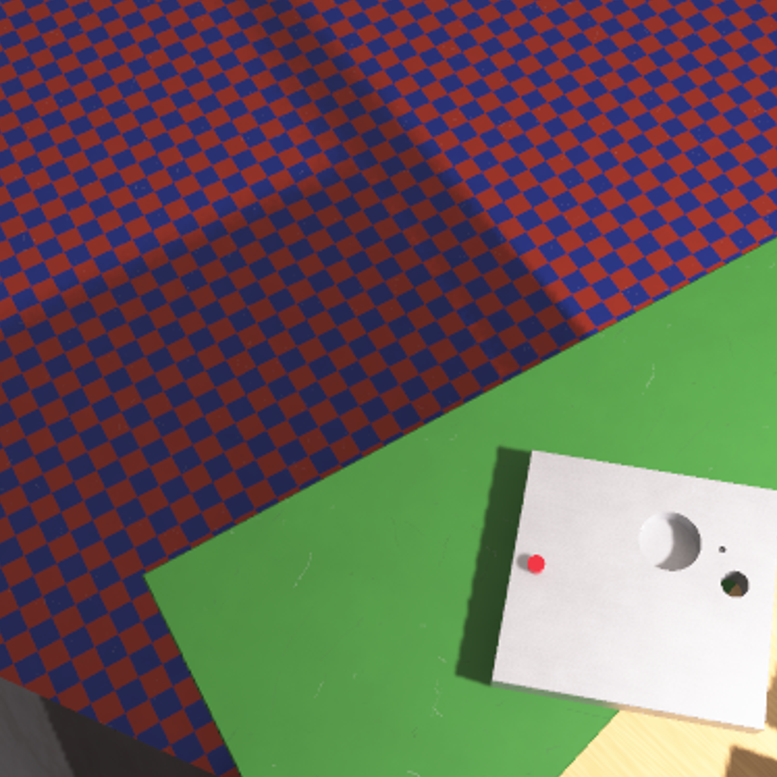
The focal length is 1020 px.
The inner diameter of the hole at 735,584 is 2cm.
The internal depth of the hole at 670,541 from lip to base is 2cm.
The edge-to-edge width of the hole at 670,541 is 5cm.
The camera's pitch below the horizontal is 62 deg.
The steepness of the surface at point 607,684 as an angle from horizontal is 0 deg.
